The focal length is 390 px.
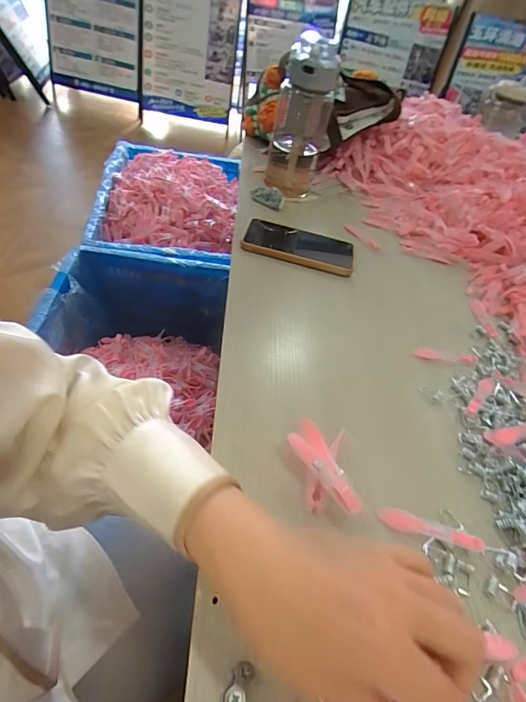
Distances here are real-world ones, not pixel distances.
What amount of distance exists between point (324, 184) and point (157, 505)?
0.642 m

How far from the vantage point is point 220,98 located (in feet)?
7.440

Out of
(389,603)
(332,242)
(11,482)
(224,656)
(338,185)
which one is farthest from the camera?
(338,185)

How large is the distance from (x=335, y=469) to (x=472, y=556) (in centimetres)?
13.0

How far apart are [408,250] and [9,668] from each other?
2.062 ft

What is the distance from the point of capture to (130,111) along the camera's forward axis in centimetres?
235.1

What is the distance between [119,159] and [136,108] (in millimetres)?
1275

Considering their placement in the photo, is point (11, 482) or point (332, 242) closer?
point (11, 482)

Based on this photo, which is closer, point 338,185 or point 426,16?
point 338,185

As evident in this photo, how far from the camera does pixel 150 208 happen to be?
111.5 cm

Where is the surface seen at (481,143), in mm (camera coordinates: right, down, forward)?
(418, -397, 743)

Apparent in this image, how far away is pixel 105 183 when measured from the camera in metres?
1.198

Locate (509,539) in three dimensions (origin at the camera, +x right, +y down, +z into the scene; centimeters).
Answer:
(20.3, 15.5, 32.0)

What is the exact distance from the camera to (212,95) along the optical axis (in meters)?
2.288

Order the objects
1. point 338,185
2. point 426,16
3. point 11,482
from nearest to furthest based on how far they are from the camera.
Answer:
point 11,482 < point 338,185 < point 426,16

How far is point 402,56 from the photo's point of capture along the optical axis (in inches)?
85.87

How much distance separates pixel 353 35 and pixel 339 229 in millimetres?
2350

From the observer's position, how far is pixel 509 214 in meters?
0.618

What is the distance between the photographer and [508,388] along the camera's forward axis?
42.9 centimetres

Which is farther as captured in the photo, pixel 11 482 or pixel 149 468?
pixel 11 482

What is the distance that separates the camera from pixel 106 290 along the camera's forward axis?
1.067 meters

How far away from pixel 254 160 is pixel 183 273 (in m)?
0.388

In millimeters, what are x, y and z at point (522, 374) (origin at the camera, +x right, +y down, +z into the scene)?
(298, 27, 447)
